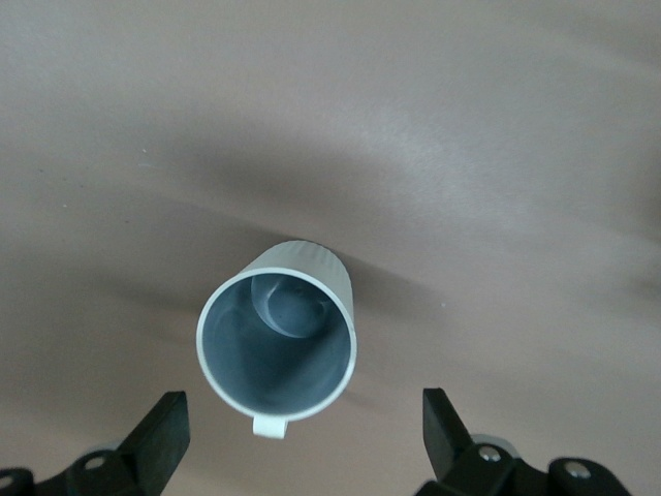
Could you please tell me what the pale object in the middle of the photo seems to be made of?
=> It seems to be made of smooth plastic, though ceramic is also possible.
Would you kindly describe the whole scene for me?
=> A pale cup with a bluish-grey inside sits on a plain, smooth greyish-beige surface, with soft shadows around it. Two black gripper fingers reach in from the bottom corners of the view. Nothing else stands on the surface apart from a few tiny specks.
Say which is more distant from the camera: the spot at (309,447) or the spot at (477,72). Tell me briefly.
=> It would be the spot at (309,447).
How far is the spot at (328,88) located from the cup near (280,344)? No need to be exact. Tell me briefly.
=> ~173 mm
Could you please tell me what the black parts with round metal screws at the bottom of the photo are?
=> They appear to be the fingers of the gripper that the camera is mounted on.
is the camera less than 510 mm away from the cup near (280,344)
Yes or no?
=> yes
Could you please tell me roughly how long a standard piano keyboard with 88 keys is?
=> About 1.2 metres.
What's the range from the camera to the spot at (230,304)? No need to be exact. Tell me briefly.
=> About 242 mm.
